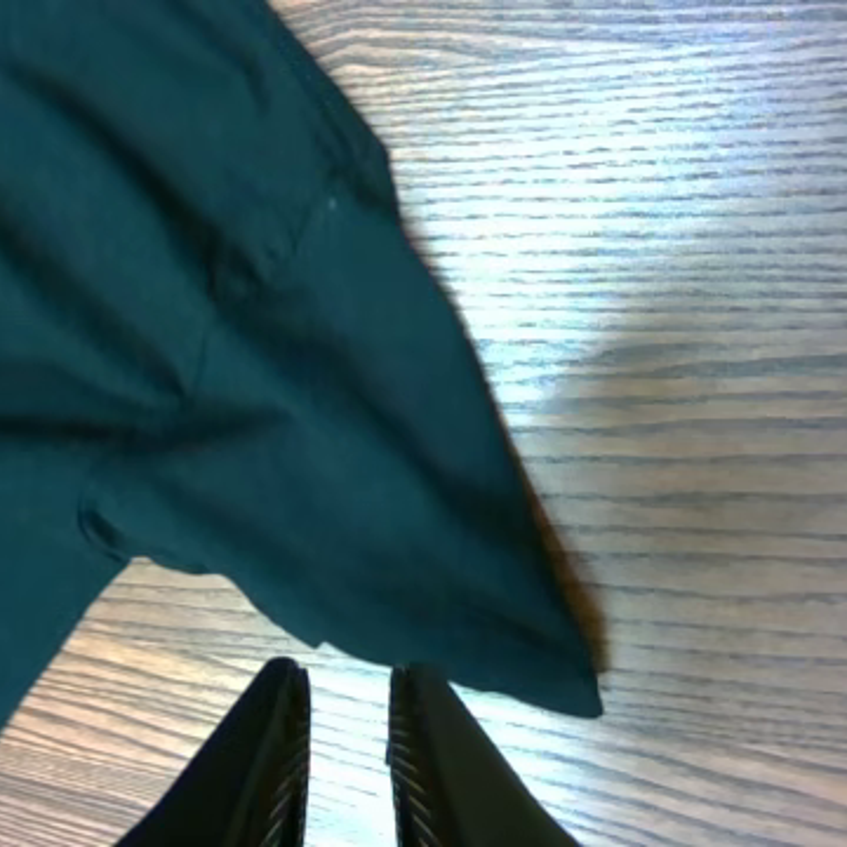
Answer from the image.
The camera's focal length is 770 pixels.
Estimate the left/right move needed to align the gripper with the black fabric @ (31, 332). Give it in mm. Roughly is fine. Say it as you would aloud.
left: one hundred twelve millimetres

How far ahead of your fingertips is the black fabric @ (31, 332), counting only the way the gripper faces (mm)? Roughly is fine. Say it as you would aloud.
one hundred eighty-five millimetres

